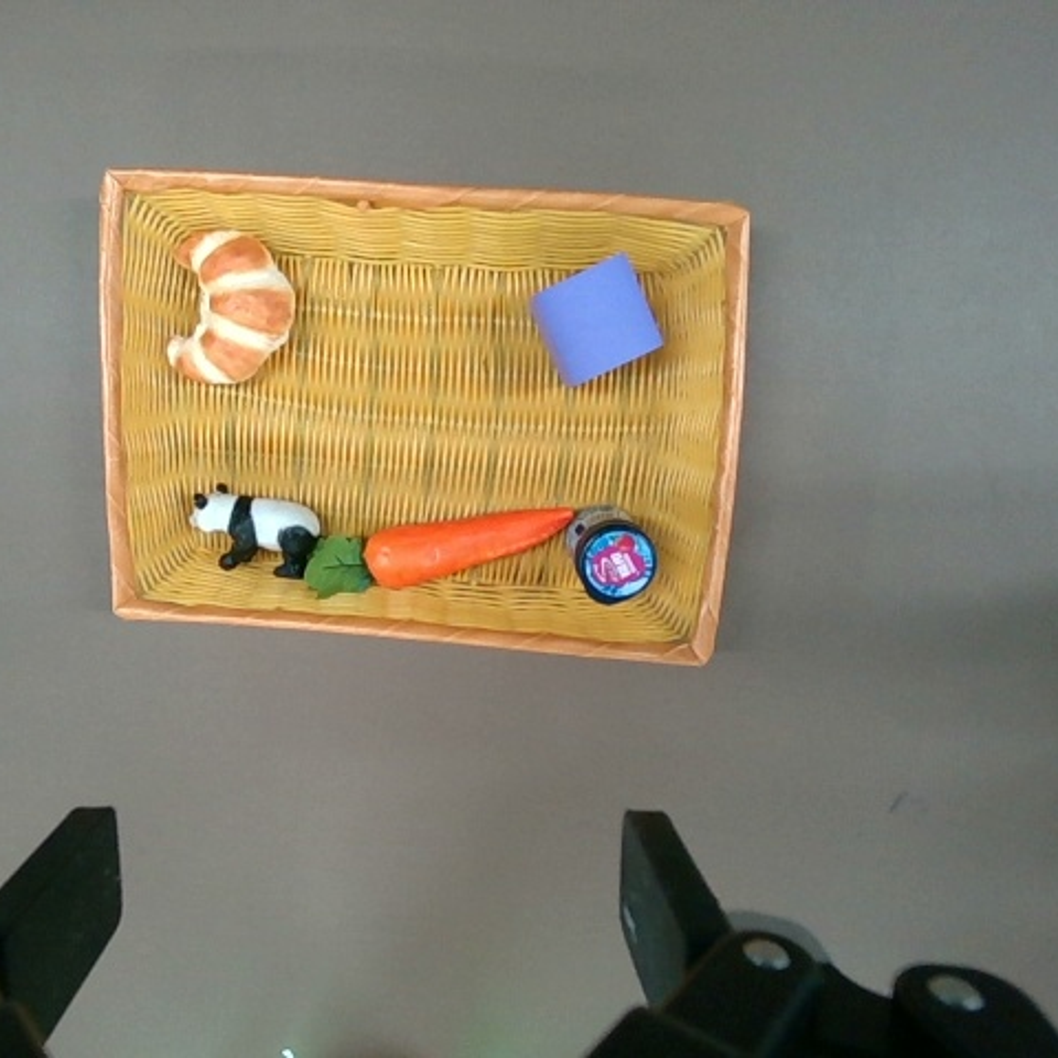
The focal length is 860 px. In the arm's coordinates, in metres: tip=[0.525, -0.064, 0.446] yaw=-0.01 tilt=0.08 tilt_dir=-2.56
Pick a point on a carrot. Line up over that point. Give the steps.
Carrot: at (404, 556)
Where the gripper would land: (447, 550)
Offset right in the image: about -0.029 m
Offset up in the image: about -0.004 m
Image right, in the arm's axes = (cos(yaw), sin(yaw)) = (cos(-0.01), sin(-0.01)) = (1.000, -0.010)
Image up, in the arm's axes = (-sin(yaw), cos(yaw)) = (0.010, 1.000)
Move = offset right * image right + offset up * image up = -0.029 * (1.000, -0.010) + (-0.004) * (0.010, 1.000) = (-0.029, -0.004) m
New position = tip + move = (0.525, -0.064) + (-0.029, -0.004) = (0.496, -0.068) m
Distance to move = sqrt((-0.029)^2 + (-0.004)^2) = 0.029 m
Already lined up (within 0.02 m)? 0.029 >= 0.02, so no
